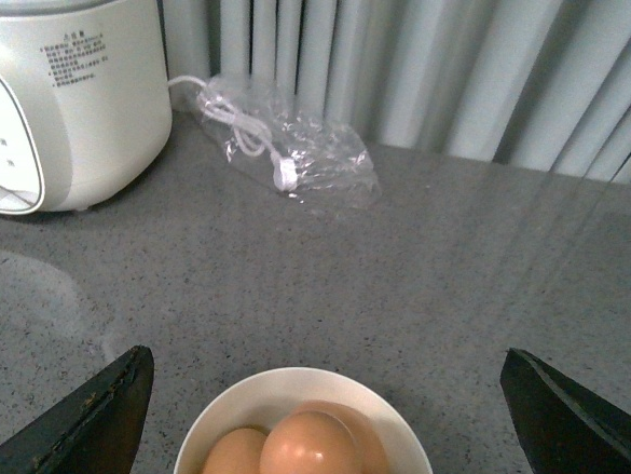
Checking alignment with the white kitchen machine at pixel (56, 102): does the arm go left or right?
1) left 2) right
-> 1)
Am I, at my fingertips, closer than 6 cm to the white bowl at pixel (265, 396)?
1) No 2) Yes
-> 1)
distance from camera to the white kitchen machine at pixel (56, 102)?
1) 63 cm 2) 135 cm 3) 288 cm 4) 30 cm
-> 4)
